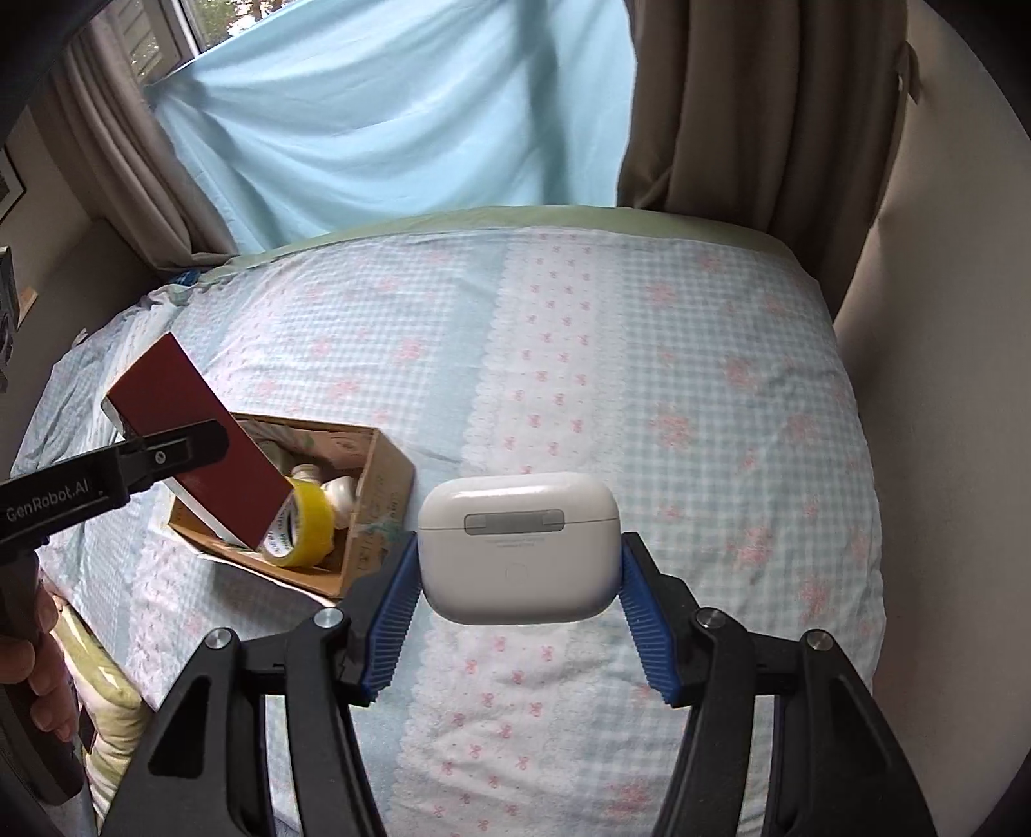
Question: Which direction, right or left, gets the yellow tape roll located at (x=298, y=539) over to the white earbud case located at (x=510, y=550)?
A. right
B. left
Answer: A

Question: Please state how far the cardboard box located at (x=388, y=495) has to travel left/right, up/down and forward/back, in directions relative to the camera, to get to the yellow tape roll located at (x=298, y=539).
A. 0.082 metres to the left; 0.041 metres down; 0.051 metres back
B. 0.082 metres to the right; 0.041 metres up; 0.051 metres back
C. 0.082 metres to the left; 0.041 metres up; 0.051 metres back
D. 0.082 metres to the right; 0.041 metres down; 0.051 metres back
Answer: A

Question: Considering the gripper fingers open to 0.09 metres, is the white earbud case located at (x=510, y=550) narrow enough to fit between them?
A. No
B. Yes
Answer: B

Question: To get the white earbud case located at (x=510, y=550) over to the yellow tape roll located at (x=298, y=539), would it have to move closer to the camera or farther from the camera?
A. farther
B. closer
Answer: A

